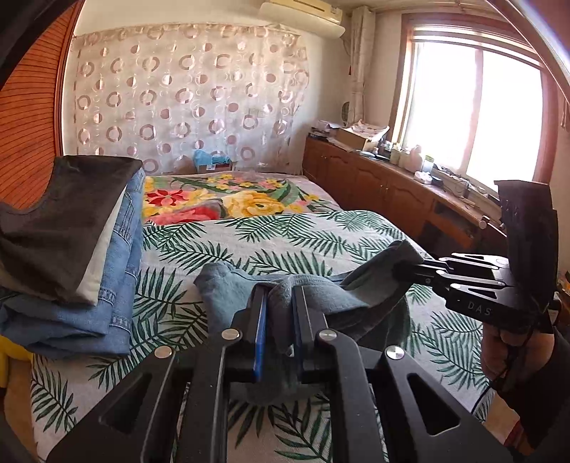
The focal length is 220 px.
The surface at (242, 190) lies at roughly 1.120 m from the camera.
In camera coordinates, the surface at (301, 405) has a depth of 0.145 m.
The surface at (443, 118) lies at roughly 1.174 m from the camera.
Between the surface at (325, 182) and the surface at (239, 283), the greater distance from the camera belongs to the surface at (325, 182).
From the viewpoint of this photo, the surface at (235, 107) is 1.597 m away.
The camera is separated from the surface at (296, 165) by 2.120 m.
